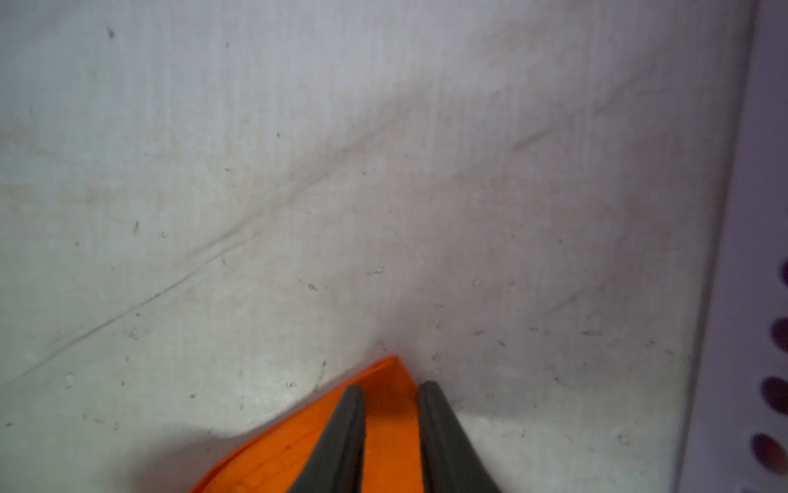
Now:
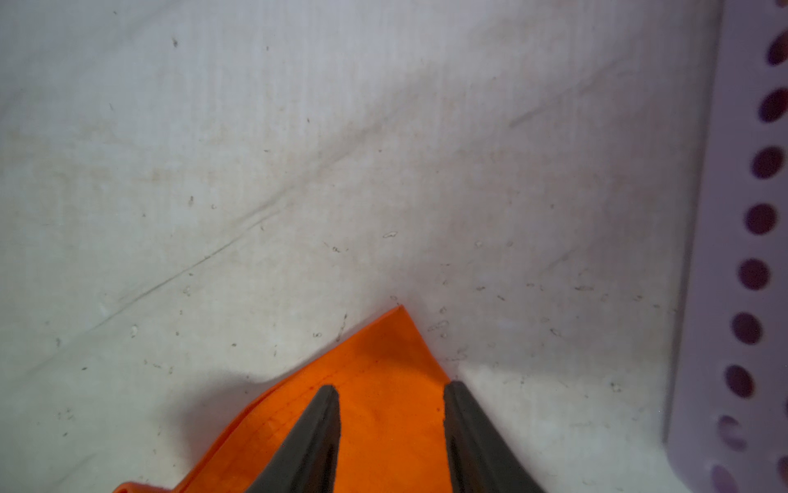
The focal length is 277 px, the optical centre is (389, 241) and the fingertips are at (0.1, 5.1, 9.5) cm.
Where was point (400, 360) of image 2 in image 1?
[390, 414]
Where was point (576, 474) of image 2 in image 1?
out of view
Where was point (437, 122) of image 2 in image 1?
[431, 141]
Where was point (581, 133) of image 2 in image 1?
[594, 159]
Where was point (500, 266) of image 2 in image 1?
[500, 307]
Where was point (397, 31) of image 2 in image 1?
[386, 31]
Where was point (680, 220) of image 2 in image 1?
[699, 259]
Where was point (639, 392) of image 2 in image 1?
[648, 445]
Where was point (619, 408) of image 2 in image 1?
[627, 462]
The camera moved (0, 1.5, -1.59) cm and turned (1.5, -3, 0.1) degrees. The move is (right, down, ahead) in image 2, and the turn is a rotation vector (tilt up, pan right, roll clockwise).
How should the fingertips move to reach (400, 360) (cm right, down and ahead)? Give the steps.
Match in image 1: (390, 414)
Lens distortion: small
Corrected for the turn = (390, 414) rotated by (-1.5, 3, -0.1) degrees = (405, 425)
Parallax in y = 425 - 360 = 65 px
Pixels from centre = 425 - 241 = 184 px
Depth = (focal length * move down - pixels from centre * move ahead) / parallax = (277 * 1.5 - 184 * (-1.59)) / 65 = (415.5 - (-292.56)) / 65 = 708.06 / 65 = 10.9 cm
Right of the camera ≈ 0.4 cm
Down from the camera ≈ 4.4 cm
Offset = (right, down, depth) - fingertips = (0.4, 4.4, 10.9) - (0.1, 5.1, 9.5) = (0.3, -0.7, 1.4) cm
Between the fingers? no
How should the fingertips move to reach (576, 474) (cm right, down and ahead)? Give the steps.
Match in image 1: out of view, so can't triangulate
Estimated depth ≈ 11.1 cm
Right of the camera ≈ 7.5 cm
Down from the camera ≈ 8.7 cm
Offset = (right, down, depth) - fingertips = (7.5, 8.7, 11.1) - (0.1, 5.1, 9.5) = (7.4, 3.6, 1.6) cm
Between the fingers? no
